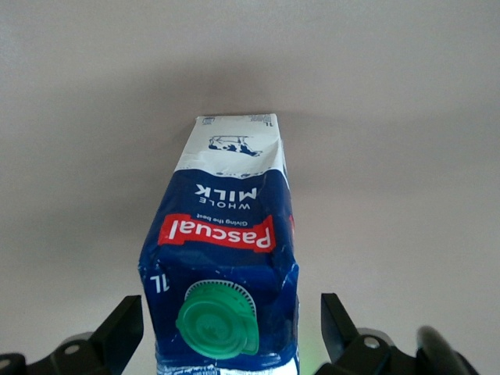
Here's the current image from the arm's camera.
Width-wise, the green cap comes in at 3.2 centimetres.
